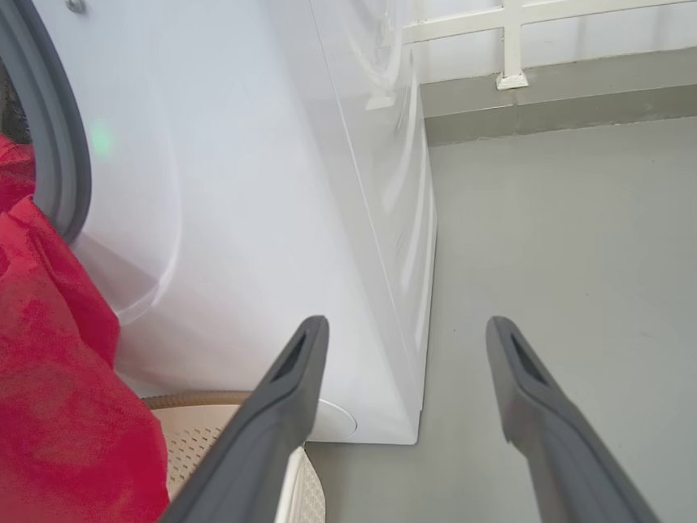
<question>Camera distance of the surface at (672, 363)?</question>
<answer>382 millimeters from the camera.</answer>
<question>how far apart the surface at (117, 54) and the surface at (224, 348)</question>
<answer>It's about 211 millimeters.</answer>
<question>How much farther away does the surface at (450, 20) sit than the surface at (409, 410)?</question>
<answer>About 447 millimeters.</answer>
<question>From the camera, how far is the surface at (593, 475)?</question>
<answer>It's 57 millimeters away.</answer>
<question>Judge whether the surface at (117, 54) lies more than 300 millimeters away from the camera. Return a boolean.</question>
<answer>False</answer>
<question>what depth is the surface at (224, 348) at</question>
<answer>I'd say 326 millimeters.</answer>
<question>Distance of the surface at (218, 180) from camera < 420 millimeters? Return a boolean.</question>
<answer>True</answer>
